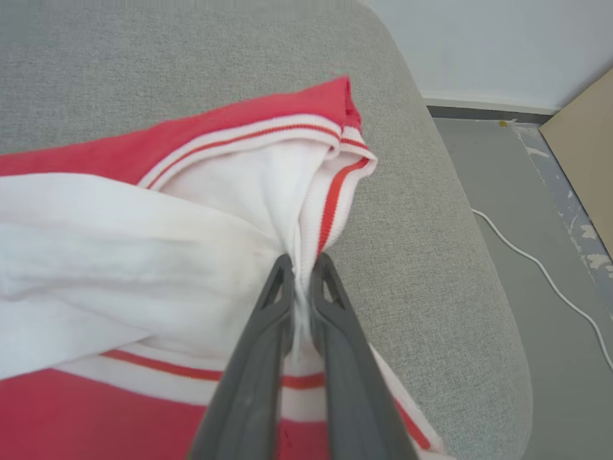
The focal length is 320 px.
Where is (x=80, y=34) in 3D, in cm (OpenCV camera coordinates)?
(-16.3, -14.1, 23.0)

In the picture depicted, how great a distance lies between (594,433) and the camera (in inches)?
23.43

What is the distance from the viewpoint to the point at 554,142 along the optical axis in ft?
3.20

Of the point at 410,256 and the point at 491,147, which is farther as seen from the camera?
the point at 491,147

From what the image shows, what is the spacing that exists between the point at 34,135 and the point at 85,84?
49 mm

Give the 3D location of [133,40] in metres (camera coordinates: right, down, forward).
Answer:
(-0.129, -0.141, 0.240)

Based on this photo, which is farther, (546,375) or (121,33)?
(546,375)

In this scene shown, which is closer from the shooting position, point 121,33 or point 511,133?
point 121,33

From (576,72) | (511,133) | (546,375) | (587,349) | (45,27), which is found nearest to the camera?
(45,27)

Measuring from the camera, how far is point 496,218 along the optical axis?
0.83m

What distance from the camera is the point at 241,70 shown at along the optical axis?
255 millimetres

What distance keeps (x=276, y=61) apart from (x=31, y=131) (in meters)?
0.18

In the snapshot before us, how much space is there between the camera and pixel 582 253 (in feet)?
2.73

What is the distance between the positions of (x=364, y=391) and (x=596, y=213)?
1158 millimetres

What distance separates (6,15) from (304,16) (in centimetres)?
24.5

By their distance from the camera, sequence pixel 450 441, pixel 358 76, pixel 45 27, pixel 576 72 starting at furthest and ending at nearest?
pixel 576 72
pixel 358 76
pixel 45 27
pixel 450 441

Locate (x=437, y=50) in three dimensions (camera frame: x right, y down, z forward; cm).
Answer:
(27.4, -37.6, 66.5)

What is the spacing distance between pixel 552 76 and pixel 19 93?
3.474ft

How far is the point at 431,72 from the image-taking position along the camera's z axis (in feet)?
2.35

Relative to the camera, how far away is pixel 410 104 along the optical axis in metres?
0.31

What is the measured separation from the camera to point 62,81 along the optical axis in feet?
0.68

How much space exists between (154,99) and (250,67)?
0.08m

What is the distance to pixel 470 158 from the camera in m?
0.90
